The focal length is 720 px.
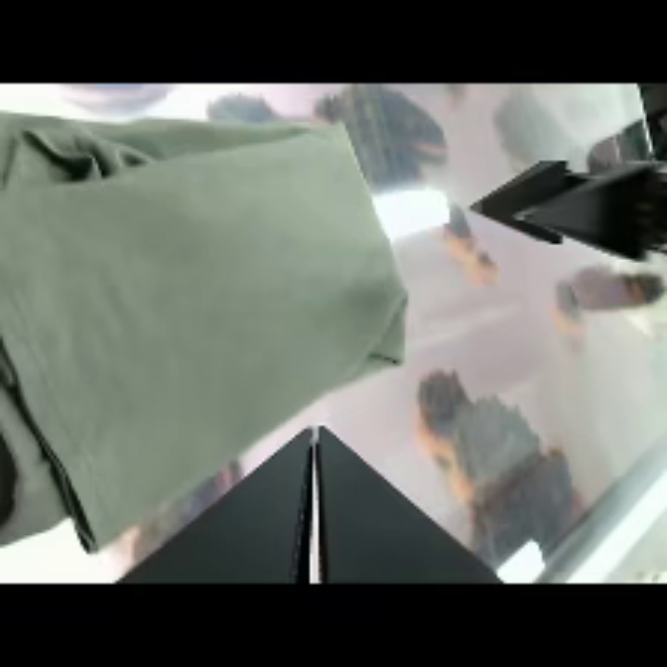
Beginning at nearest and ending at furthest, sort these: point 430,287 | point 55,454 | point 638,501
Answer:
point 55,454 < point 430,287 < point 638,501

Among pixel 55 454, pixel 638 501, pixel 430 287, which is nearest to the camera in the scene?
pixel 55 454

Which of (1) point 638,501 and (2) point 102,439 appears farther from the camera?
(1) point 638,501

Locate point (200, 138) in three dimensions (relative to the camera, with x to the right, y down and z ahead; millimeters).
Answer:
(-77, -144, 498)

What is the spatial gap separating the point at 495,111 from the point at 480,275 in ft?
0.64

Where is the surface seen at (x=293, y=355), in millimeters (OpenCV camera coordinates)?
(-13, 8, 532)

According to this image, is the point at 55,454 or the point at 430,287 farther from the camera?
the point at 430,287

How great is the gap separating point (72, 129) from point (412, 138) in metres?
0.35

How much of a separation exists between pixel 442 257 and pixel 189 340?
12.41 inches

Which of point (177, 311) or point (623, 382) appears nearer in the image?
point (177, 311)

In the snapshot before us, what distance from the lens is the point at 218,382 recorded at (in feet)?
1.57

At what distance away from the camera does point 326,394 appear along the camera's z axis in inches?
21.95

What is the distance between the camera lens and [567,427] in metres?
0.83

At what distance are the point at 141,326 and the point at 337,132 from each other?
263 mm

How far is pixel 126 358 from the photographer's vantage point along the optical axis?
1.424ft

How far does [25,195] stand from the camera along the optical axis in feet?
1.34

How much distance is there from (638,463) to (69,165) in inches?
32.18

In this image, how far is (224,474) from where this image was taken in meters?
0.48

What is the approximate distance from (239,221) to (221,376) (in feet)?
0.37

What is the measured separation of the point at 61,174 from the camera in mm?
425

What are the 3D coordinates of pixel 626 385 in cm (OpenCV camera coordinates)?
(41.9, 5.4, 94.8)

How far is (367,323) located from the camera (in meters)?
0.59

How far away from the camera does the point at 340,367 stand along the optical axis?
1.868 ft
